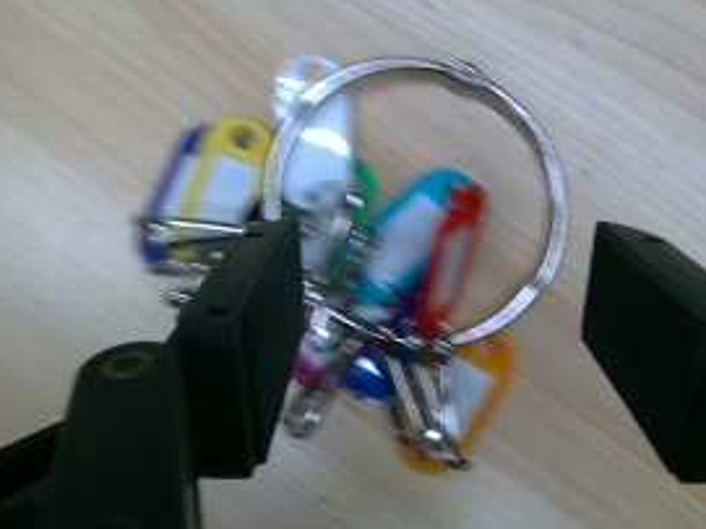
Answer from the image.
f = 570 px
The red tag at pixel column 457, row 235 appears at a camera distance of 15.6 cm.
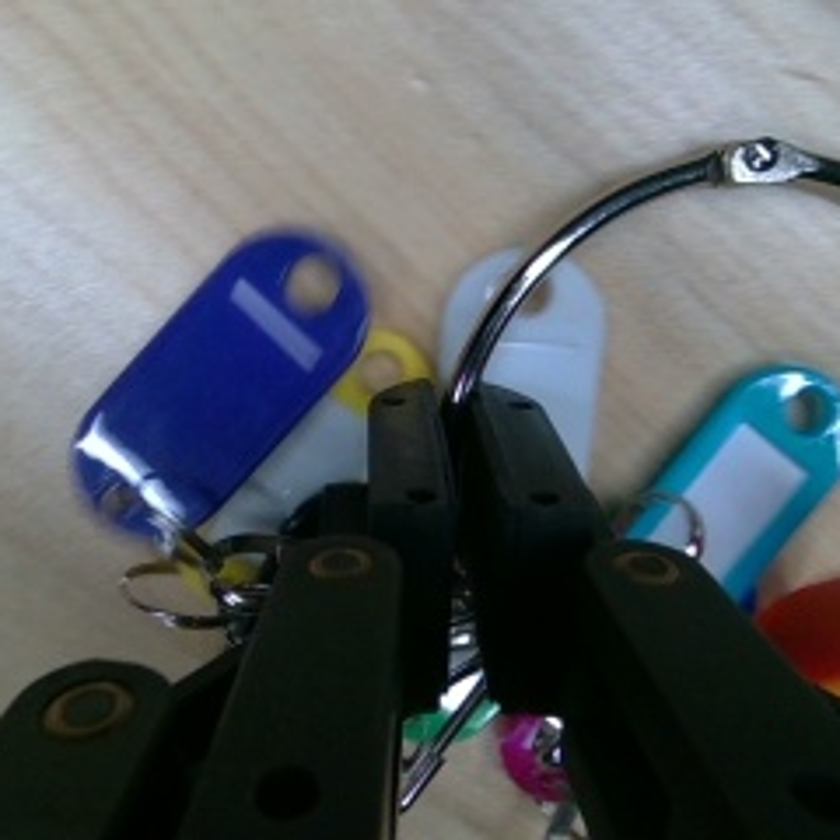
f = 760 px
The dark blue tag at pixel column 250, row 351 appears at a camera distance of 10.3 cm.
